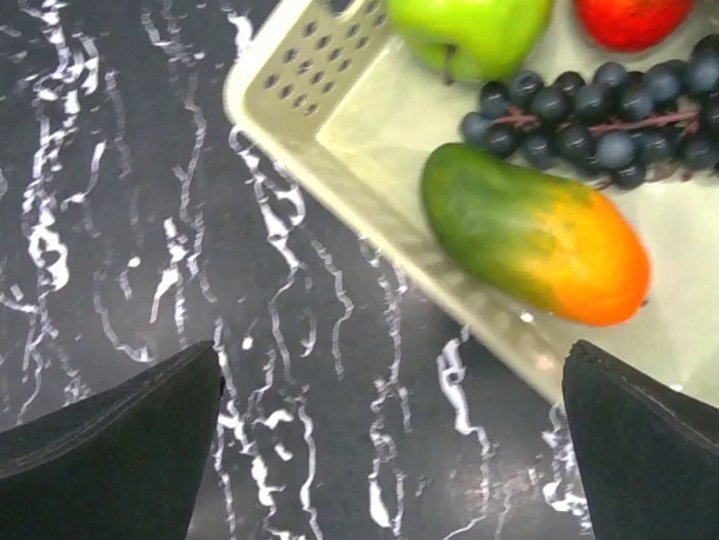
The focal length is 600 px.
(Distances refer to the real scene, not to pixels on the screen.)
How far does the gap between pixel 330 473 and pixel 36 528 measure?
0.290 metres

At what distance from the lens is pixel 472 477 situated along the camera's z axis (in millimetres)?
328

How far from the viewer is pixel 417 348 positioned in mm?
335

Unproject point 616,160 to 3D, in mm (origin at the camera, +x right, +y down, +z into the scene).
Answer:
(118, -50, 268)

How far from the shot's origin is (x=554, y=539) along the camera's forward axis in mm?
316

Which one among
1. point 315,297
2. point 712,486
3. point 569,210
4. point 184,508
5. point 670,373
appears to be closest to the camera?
point 712,486

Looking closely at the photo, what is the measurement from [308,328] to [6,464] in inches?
10.96

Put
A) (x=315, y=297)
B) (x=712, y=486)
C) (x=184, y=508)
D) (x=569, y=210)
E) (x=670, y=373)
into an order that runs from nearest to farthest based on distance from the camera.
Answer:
1. (x=712, y=486)
2. (x=184, y=508)
3. (x=569, y=210)
4. (x=670, y=373)
5. (x=315, y=297)

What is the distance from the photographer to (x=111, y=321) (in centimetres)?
38.9

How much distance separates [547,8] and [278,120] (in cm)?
13.7

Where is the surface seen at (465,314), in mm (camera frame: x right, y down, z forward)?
(44, 18, 243)

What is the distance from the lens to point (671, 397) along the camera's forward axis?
101 mm

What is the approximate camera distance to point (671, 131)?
0.267 metres

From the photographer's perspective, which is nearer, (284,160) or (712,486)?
(712,486)

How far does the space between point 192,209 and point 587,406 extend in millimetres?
296

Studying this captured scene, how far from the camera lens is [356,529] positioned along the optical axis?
347mm

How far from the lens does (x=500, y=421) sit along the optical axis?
1.061ft

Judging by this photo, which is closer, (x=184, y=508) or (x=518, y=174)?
(x=184, y=508)

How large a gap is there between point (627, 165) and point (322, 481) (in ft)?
0.790

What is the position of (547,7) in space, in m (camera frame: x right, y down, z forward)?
(0.084, -0.118, 0.263)

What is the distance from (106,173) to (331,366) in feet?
0.621

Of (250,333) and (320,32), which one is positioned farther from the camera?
(250,333)

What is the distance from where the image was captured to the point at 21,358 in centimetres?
40.8
